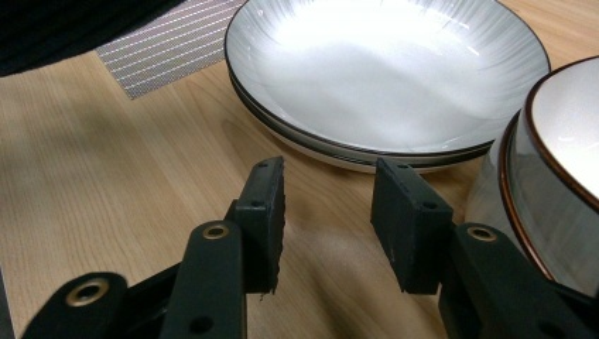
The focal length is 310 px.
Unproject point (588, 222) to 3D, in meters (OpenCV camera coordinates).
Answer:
(0.058, 0.011, 0.061)

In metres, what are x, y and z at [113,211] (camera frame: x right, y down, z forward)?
(-0.094, 0.021, 0.154)

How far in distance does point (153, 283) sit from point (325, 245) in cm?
9.2

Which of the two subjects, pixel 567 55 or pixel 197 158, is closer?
pixel 197 158

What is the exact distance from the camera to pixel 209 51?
237 millimetres

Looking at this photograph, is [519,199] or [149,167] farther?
[149,167]

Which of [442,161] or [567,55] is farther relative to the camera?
[567,55]

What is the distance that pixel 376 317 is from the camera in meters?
0.126

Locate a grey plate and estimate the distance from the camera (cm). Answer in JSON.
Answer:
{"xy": [382, 69], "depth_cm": 20.7}

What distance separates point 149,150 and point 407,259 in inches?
6.19

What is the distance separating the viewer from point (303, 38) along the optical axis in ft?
0.716

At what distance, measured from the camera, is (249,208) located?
0.073 metres

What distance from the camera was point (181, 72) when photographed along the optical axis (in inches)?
8.69

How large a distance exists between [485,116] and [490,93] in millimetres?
24

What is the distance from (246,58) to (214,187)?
80 millimetres

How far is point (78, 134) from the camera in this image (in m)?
0.185

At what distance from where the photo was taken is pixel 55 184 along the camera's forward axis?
164mm

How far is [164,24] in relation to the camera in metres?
0.261

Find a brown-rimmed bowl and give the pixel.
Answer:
(565, 154)
